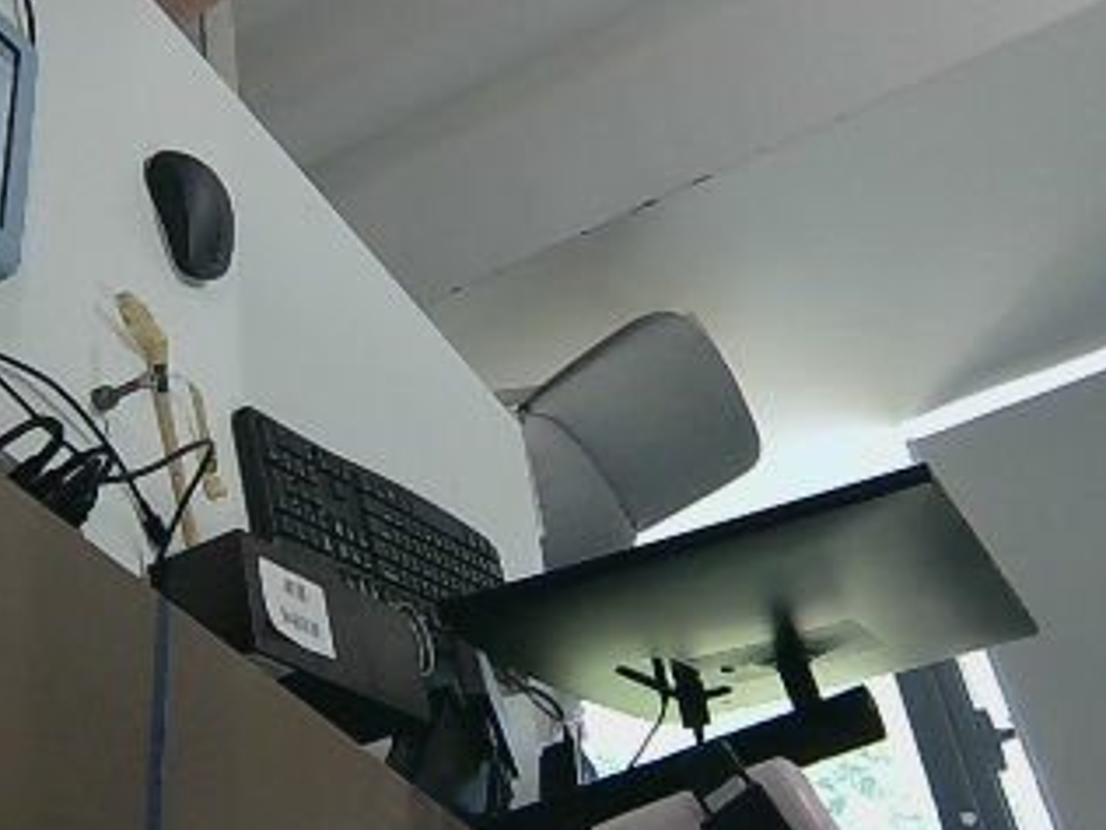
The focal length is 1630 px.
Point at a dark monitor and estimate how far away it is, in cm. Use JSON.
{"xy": [880, 572], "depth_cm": 105.9}
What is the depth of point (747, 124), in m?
2.351
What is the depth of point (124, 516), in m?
1.011
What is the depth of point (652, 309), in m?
2.566
